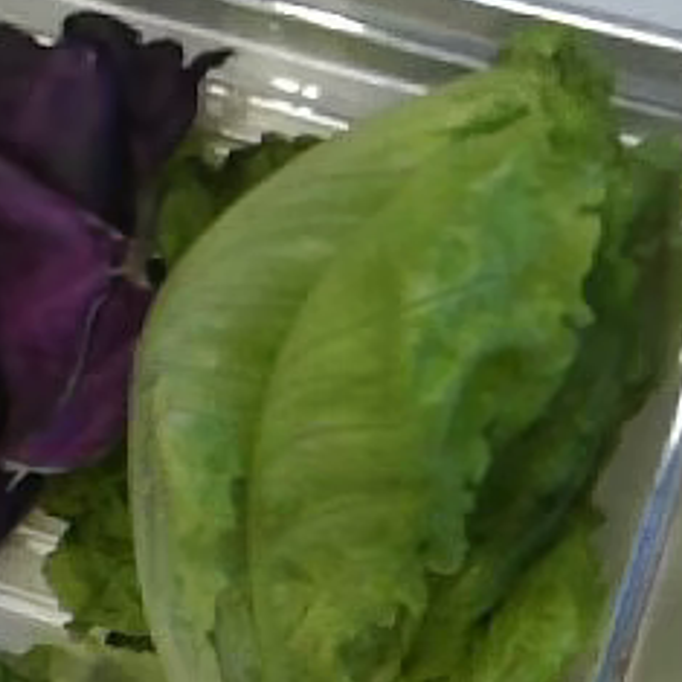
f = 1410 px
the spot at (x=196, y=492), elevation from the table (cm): 4.6
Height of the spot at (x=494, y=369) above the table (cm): 6.6
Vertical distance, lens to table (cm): 25.5
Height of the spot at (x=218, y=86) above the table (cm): 0.0
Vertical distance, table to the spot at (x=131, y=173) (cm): 2.5
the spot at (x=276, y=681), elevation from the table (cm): 4.3
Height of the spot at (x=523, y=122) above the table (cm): 6.7
